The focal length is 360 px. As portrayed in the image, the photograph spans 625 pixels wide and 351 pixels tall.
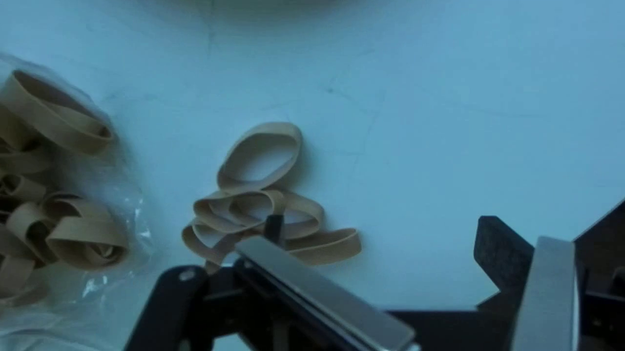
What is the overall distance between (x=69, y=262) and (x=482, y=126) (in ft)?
0.799

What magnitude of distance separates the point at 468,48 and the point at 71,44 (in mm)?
194

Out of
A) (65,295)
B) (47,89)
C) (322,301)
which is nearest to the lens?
(322,301)

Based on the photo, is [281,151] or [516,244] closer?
[516,244]

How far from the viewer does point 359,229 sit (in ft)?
0.696

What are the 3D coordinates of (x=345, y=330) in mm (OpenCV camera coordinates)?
(7, 33, 78)

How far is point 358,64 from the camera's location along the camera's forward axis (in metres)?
0.170

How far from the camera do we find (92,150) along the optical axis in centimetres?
19.1

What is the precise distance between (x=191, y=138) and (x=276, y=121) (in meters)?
0.050

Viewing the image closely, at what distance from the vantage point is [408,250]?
215 millimetres

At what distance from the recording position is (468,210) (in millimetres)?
198

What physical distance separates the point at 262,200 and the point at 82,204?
0.104m

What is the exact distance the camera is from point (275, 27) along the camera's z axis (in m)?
0.166

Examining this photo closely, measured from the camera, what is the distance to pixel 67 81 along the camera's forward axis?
0.625ft

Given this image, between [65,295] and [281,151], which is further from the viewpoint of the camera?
[65,295]

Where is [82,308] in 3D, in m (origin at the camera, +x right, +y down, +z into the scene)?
(-0.176, 0.100, 0.272)

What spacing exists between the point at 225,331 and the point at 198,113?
0.391 feet

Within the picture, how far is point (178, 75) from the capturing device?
0.183 metres

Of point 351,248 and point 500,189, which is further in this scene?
point 351,248

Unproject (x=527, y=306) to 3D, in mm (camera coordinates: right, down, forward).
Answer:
(51, 31, 86)

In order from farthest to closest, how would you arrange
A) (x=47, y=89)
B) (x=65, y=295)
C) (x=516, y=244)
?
(x=65, y=295)
(x=47, y=89)
(x=516, y=244)

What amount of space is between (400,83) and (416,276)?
12.0 centimetres

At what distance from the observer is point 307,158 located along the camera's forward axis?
0.641 feet
